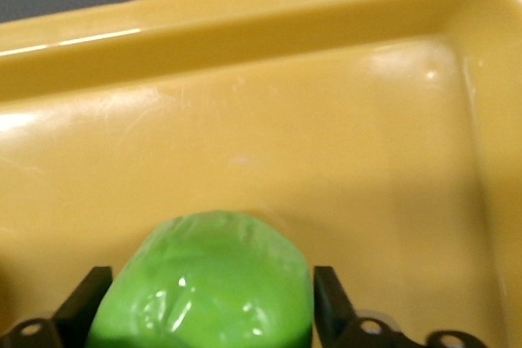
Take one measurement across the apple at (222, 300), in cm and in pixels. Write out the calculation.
Actual size ≈ 6.3 cm
Edges: (103, 300), (312, 300)
Size in the image = 312 − 103 = 209 px
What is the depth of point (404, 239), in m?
0.17
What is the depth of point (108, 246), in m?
0.17
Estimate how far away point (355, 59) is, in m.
0.17
